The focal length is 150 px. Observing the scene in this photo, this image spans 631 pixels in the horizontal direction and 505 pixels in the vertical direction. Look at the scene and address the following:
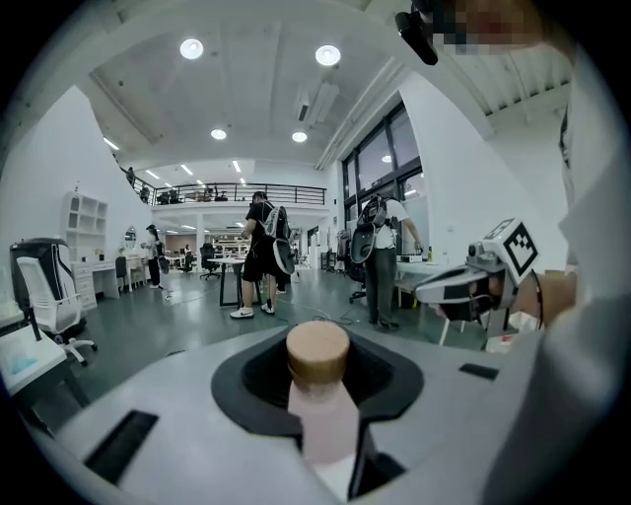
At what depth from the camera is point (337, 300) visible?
2685mm

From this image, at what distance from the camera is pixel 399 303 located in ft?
7.407

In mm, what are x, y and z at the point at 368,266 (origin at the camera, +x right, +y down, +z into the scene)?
(647, 176, 1753)

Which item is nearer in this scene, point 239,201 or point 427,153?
point 427,153

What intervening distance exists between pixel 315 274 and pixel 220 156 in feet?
22.399

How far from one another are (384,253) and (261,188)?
6270mm

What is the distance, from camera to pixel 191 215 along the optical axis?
5.121 m

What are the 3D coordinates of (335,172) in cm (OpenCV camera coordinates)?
(86.6, -338.3, 580.1)

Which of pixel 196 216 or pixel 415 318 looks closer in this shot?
pixel 415 318

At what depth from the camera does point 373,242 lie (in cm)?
153.9

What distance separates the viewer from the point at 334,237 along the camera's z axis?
243.90 inches

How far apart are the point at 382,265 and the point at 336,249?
4.481 meters

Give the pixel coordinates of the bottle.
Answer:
(320, 395)

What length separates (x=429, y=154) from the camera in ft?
6.802

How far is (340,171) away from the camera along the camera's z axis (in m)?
5.770

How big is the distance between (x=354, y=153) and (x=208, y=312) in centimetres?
627.6

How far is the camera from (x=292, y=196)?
6.426m

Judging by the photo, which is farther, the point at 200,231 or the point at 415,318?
the point at 200,231
